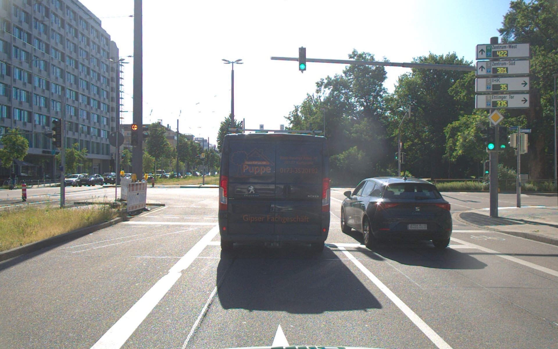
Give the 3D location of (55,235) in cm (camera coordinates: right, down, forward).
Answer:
(-489, 130, 1005)

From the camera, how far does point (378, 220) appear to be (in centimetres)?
936

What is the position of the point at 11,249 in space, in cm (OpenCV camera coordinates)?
(-483, 131, 832)

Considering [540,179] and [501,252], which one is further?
[540,179]

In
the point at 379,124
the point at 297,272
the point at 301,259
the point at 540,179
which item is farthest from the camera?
the point at 379,124

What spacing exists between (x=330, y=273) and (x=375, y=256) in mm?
1955

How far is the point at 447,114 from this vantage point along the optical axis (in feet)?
212

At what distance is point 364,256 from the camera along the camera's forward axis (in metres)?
8.65

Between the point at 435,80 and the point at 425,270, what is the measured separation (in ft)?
220

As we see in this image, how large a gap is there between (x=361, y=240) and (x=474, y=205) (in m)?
14.1

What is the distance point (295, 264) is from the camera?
7866 mm

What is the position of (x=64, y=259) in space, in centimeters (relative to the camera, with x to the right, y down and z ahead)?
(-373, 142, 798)

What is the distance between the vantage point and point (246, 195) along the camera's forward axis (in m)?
8.14

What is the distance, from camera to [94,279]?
6.55 metres

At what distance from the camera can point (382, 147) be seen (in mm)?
63170

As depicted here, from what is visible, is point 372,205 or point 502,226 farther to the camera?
point 502,226

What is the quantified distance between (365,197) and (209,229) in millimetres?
4426

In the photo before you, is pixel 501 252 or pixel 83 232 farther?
pixel 83 232

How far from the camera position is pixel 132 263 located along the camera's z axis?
25.4ft

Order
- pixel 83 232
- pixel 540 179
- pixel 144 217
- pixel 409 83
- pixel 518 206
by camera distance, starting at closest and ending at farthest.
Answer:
pixel 83 232, pixel 144 217, pixel 518 206, pixel 540 179, pixel 409 83

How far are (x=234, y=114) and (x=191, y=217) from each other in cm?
3993

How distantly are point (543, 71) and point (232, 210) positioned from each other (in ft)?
131

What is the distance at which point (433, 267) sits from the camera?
7.78 metres
